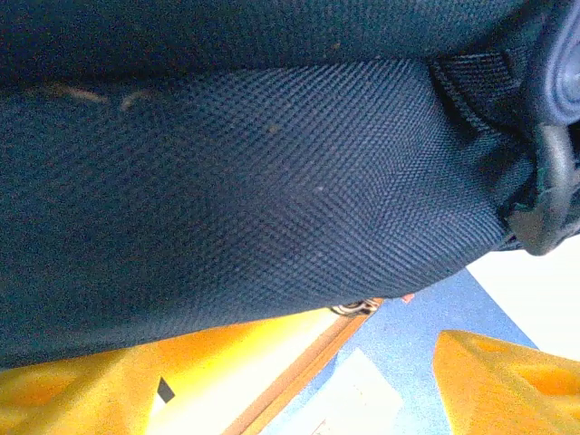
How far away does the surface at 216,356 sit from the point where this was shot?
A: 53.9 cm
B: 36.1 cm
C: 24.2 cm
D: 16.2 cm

D

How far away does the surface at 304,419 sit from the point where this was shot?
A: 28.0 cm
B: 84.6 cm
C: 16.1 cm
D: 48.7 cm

C

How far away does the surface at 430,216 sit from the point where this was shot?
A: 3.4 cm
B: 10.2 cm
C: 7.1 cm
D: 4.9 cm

C

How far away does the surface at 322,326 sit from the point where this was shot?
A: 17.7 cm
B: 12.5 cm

A

